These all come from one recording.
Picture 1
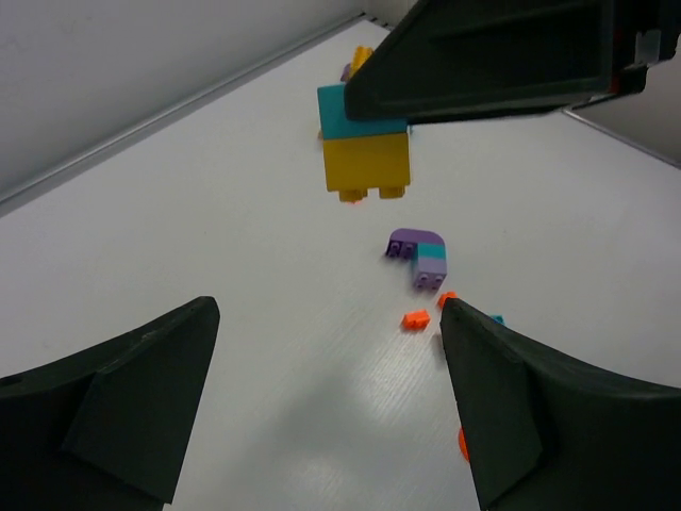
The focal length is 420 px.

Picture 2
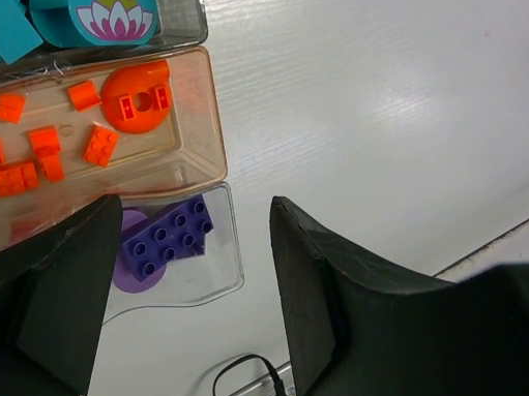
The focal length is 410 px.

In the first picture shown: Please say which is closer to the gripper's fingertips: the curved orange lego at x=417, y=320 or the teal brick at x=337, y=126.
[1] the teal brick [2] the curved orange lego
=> 1
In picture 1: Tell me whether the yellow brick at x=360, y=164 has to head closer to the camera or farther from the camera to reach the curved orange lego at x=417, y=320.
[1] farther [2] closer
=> 1
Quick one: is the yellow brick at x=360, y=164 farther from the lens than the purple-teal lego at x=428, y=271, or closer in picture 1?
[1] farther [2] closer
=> 2
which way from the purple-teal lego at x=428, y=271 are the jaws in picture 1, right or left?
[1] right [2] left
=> 2
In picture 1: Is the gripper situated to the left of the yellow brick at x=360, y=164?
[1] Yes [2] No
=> 1
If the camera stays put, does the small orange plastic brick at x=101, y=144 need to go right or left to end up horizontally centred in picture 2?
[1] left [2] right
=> 2
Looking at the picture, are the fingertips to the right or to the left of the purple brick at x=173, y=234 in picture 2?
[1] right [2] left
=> 1
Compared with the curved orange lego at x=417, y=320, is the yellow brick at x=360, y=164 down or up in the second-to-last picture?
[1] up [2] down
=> 1
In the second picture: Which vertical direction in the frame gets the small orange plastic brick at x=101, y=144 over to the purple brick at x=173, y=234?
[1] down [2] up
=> 1
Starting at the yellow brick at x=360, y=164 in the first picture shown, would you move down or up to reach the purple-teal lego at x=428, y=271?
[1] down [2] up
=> 1
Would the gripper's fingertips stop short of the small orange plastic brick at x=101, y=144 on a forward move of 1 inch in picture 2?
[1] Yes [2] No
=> 1
